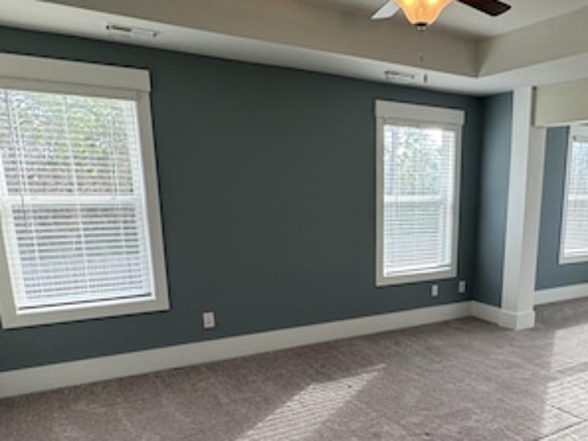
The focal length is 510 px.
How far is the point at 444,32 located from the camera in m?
4.21

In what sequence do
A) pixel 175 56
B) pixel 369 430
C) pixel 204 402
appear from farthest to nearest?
pixel 175 56 → pixel 204 402 → pixel 369 430

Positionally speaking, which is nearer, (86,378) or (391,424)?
(391,424)

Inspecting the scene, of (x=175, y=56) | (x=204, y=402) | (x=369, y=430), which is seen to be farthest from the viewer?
(x=175, y=56)

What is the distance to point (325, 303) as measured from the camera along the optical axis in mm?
4706

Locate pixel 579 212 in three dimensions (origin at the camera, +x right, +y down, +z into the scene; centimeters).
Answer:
(367, -11, 605)

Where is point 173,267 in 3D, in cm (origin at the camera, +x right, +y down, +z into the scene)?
(-88, 41, 417)

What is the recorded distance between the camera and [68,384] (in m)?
3.90

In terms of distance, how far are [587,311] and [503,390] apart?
2.85 m

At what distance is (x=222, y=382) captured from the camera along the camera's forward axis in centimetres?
379

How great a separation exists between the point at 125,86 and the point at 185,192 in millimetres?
784

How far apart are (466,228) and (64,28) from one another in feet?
12.4

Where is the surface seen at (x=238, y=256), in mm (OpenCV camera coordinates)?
(-408, 332, 4365)

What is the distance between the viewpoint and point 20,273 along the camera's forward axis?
384 cm

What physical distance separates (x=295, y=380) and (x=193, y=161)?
183 cm

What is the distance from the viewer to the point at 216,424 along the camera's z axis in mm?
3108

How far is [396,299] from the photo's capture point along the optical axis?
16.6 ft

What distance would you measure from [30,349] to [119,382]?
60 centimetres

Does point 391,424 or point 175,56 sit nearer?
point 391,424

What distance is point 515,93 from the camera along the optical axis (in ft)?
15.9

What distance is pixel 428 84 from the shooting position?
15.6ft

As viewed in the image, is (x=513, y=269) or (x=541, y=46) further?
(x=513, y=269)

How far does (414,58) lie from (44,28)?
97.3 inches
